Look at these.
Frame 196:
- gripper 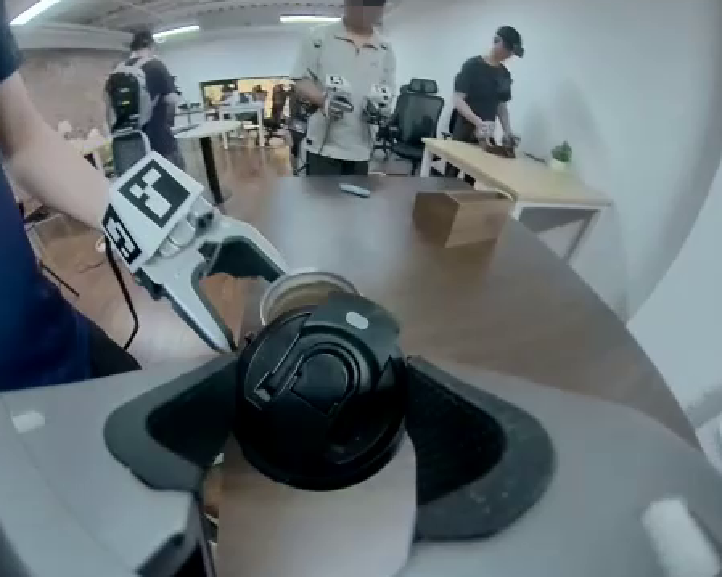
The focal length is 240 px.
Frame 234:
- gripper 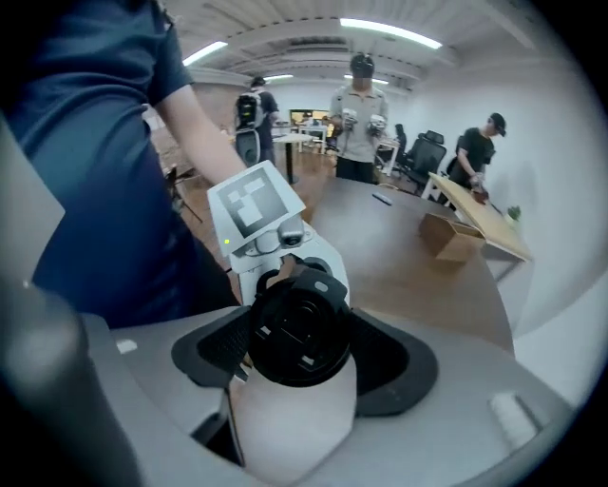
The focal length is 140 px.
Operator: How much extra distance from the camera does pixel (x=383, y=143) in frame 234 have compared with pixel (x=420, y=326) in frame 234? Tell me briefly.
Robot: Roughly 2.14m.
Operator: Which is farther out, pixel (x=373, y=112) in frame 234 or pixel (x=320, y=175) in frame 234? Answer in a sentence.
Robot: Pixel (x=320, y=175) in frame 234 is the farther one.
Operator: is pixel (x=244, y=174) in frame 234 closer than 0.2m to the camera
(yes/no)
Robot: yes
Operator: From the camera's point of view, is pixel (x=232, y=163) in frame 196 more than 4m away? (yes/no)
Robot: no
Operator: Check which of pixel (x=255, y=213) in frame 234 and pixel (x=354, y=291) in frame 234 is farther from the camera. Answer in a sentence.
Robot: Pixel (x=354, y=291) in frame 234 is further.
